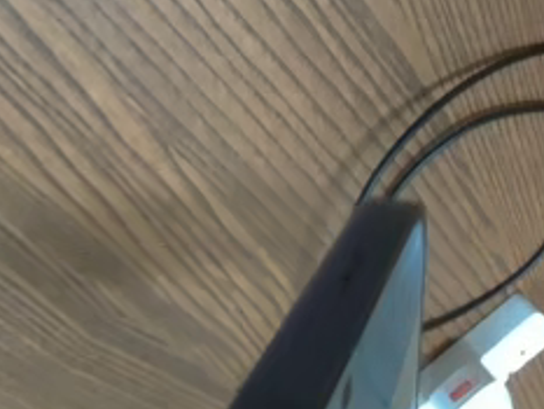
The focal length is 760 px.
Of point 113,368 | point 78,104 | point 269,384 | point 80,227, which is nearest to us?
point 269,384

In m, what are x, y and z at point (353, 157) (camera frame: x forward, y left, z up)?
(0.391, -0.042, 0.023)

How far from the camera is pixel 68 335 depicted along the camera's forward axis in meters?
0.373

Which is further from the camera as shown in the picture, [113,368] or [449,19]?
[113,368]

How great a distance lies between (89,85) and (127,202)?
60mm

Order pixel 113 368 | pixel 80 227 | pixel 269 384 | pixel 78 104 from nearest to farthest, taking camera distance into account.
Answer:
pixel 269 384, pixel 78 104, pixel 80 227, pixel 113 368

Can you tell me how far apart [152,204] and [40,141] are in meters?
0.061

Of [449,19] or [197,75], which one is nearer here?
[197,75]

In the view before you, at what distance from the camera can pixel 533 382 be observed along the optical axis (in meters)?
0.654

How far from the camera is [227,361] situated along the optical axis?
440 mm

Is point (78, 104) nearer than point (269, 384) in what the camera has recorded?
No

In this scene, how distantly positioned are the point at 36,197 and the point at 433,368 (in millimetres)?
333

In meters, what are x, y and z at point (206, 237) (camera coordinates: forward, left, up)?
(0.378, 0.032, -0.017)

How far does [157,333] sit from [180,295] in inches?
1.04

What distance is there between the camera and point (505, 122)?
1.409 feet

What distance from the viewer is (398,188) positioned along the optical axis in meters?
0.417

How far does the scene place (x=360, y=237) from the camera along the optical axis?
0.091 m

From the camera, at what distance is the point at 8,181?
31.1 centimetres

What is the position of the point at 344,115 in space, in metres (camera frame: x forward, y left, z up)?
(0.373, -0.036, 0.042)

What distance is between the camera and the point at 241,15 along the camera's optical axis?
0.317m

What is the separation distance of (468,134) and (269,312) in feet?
0.489

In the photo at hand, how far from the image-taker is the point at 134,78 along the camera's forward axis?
12.26 inches

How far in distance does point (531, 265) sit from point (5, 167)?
0.371m
